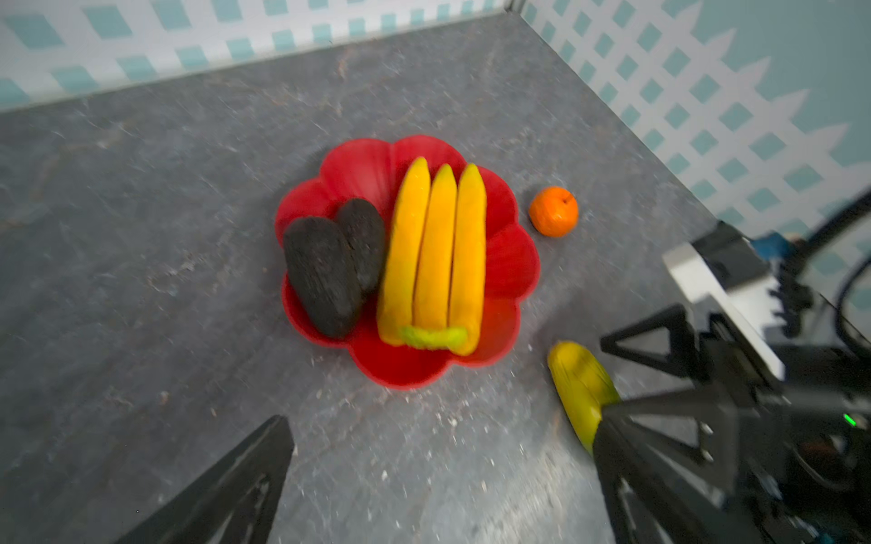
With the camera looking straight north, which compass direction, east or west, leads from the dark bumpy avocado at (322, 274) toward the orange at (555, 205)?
east

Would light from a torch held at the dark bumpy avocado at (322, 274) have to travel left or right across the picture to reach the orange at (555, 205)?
right

